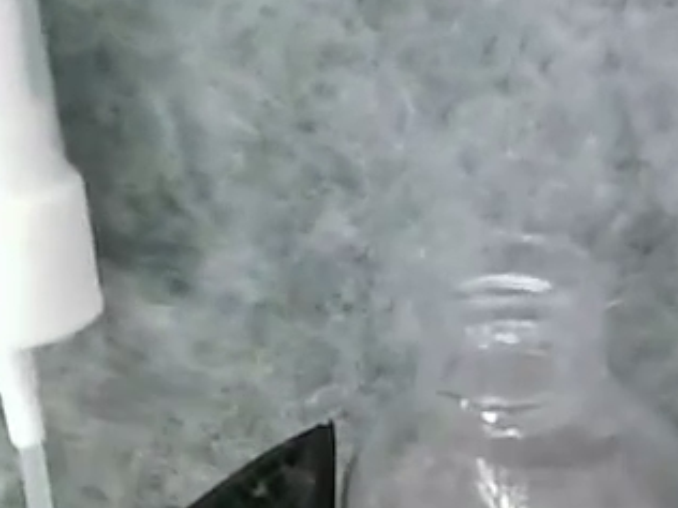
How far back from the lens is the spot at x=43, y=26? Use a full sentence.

In this image, the depth of the spot at x=43, y=26 is roughly 0.125 metres.

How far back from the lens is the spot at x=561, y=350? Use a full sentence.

In this image, the depth of the spot at x=561, y=350 is roughly 0.131 metres.

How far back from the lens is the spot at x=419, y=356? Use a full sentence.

In this image, the depth of the spot at x=419, y=356 is roughly 0.134 metres.

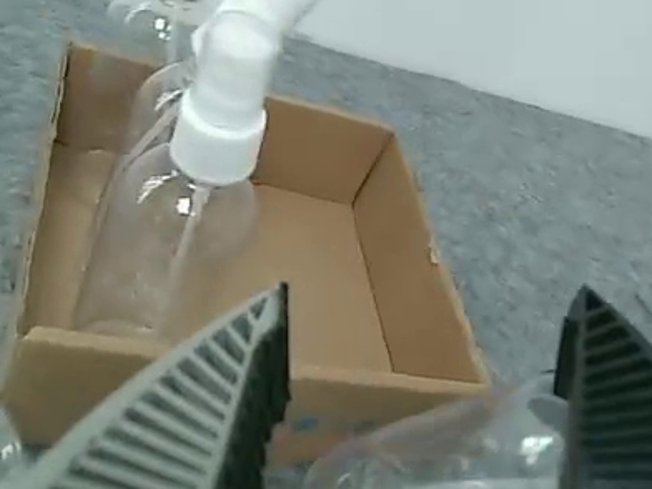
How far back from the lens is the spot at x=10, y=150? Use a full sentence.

In this image, the depth of the spot at x=10, y=150 is roughly 0.411 metres.

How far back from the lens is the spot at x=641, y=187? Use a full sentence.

In this image, the depth of the spot at x=641, y=187 is roughly 0.656 metres.

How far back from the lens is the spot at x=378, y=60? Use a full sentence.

In this image, the depth of the spot at x=378, y=60 is roughly 0.646 metres.

